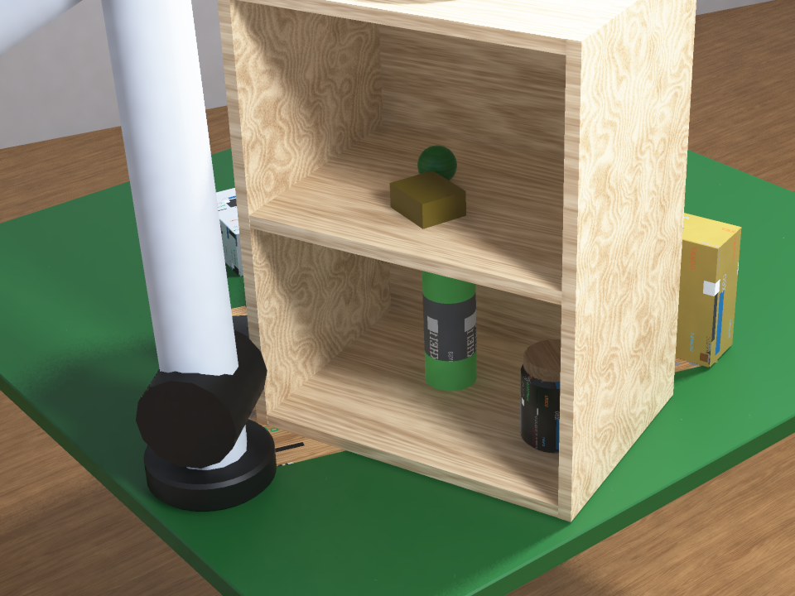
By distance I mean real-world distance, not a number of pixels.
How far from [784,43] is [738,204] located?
10.711ft

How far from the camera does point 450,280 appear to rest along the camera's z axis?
173.9 cm

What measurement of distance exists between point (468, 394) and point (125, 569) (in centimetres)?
138.8

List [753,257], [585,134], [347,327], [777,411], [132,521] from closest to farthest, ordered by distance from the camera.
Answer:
[585,134]
[777,411]
[347,327]
[753,257]
[132,521]

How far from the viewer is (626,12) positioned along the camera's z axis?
56.35 inches

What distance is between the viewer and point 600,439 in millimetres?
1632

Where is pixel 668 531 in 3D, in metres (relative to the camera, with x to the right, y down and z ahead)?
(0.521, 0.449, 3.027)

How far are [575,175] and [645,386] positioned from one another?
14.89 inches

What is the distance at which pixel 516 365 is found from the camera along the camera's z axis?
1.851 metres

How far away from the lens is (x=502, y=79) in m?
1.744

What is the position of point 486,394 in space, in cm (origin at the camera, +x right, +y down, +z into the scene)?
(10.2, 11.0, 179.9)

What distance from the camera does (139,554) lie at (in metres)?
3.025

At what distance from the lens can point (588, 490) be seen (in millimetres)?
1634

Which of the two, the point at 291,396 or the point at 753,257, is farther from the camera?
the point at 753,257

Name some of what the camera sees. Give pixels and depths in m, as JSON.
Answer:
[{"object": "block", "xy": [428, 199], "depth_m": 1.608}]

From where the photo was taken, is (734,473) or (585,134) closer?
(585,134)

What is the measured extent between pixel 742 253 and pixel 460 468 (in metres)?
0.637

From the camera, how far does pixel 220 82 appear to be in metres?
4.964
